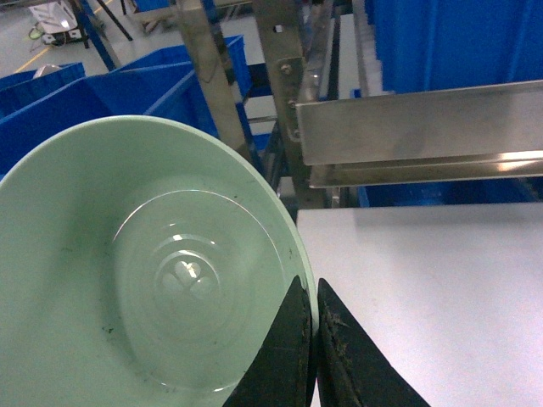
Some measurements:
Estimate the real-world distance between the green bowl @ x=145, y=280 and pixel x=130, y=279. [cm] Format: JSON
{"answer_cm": 0.7}
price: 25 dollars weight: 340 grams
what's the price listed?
the price listed is 25 dollars.
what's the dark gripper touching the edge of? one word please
bowl
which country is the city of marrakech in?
morocco
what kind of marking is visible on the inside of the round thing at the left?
a thin circular ring
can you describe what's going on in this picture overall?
a pale green bowl is held up close to the camera by a dark gripper, tilted so you can see inside it. behind it there's a plain white surface with a metal frame along its far edge. blue bins or panels fill the background.
